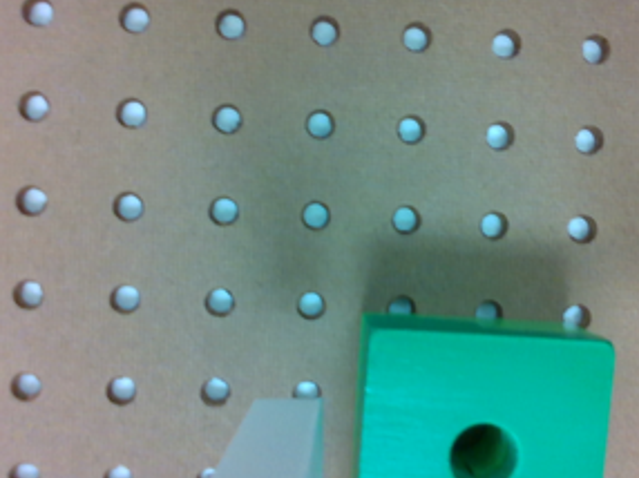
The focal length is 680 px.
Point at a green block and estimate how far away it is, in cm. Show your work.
Pixel: (483, 416)
Endpoints: (359, 412), (606, 422)
Apparent size = √((606 - 359)² + (422 - 412)²) = 247 px
Real size ≈ 6.0 cm
Depth = focal length × real size / apparent size = 680 × 6.0 / 247 = 16.5 cm
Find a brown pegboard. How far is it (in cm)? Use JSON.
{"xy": [81, 59], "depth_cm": 18.5}
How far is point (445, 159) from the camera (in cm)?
19.3
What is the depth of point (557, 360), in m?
0.165
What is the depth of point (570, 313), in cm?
19.8
